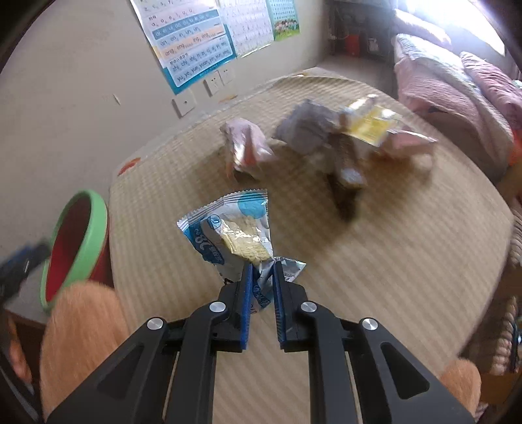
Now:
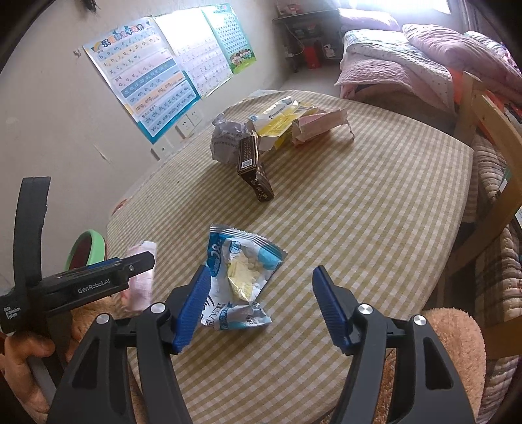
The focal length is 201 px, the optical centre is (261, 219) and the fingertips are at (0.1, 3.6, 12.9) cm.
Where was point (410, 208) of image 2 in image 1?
[471, 270]
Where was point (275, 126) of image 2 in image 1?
[364, 127]
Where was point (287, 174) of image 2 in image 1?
[371, 192]
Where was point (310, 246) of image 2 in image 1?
[395, 293]
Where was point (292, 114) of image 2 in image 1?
[380, 120]
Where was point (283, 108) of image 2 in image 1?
[370, 108]
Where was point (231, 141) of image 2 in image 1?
[318, 131]
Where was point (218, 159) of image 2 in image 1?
[289, 145]
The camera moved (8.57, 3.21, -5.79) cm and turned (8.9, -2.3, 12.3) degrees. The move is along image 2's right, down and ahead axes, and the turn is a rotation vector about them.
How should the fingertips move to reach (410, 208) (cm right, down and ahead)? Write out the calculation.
Match in image 1: (471, 270)
Lens distortion: too large to triangulate
Depth: about 15.9 cm
Right of the camera: about 14.8 cm
Down from the camera: about -1.1 cm
Offset = (right, down, depth) - fingertips = (14.8, -1.1, 15.9) - (0.1, 3.6, 12.9) = (14.7, -4.7, 3.0) cm
Is that point where the fingertips would close? no
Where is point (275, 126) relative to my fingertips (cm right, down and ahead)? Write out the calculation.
Match in image 1: (364, 127)
Lens distortion: too large to triangulate
Depth: about 25.8 cm
Right of the camera: about 2.0 cm
Down from the camera: about -13.0 cm
Offset = (right, down, depth) - fingertips = (2.0, -13.0, 25.8) - (0.1, 3.6, 12.9) = (1.9, -16.6, 12.9) cm
Is that point where the fingertips would close? no
